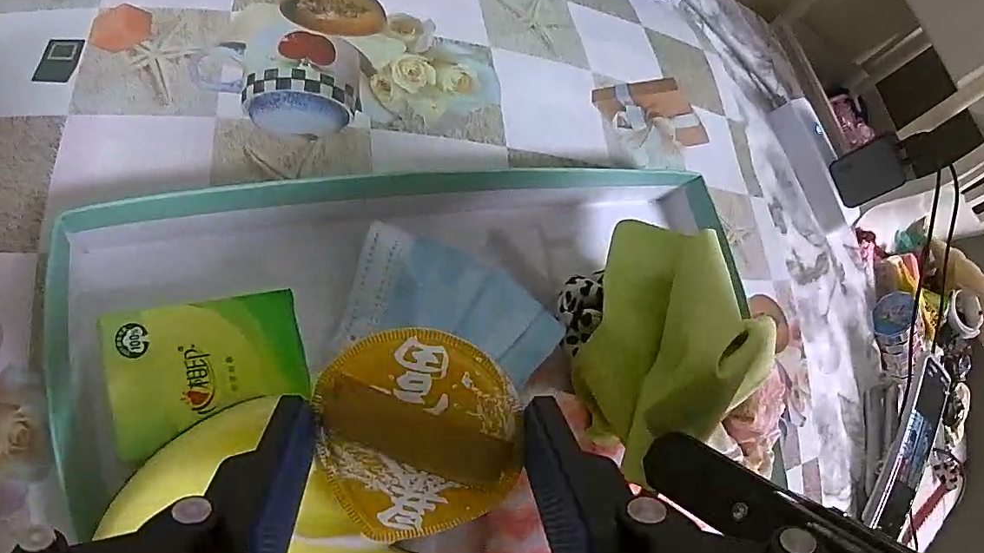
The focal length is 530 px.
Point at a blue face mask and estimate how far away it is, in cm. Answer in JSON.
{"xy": [450, 285], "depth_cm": 18.3}
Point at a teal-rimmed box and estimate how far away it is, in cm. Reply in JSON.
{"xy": [330, 188], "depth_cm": 18.1}
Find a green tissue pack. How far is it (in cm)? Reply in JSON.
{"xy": [199, 364], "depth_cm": 14.6}
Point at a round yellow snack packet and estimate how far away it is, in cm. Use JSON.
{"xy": [416, 432], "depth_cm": 11.3}
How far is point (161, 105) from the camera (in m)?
0.195
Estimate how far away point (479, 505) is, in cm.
11.5
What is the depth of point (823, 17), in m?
0.457
